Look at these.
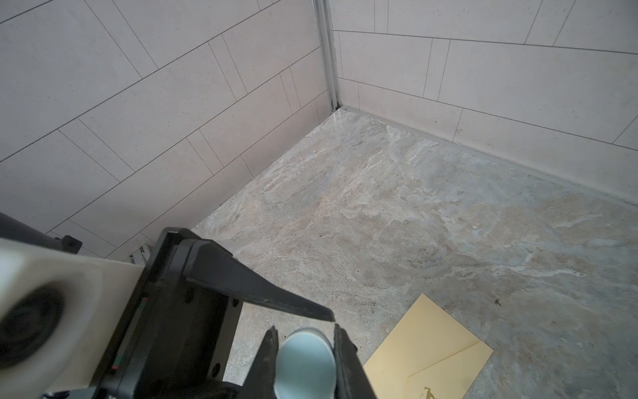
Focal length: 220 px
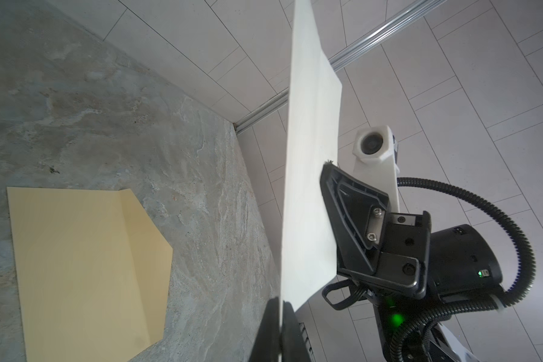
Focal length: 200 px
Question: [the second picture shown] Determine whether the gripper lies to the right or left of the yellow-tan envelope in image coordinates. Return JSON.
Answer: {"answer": "right"}

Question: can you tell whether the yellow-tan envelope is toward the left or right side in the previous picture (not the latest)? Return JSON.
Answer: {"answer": "right"}

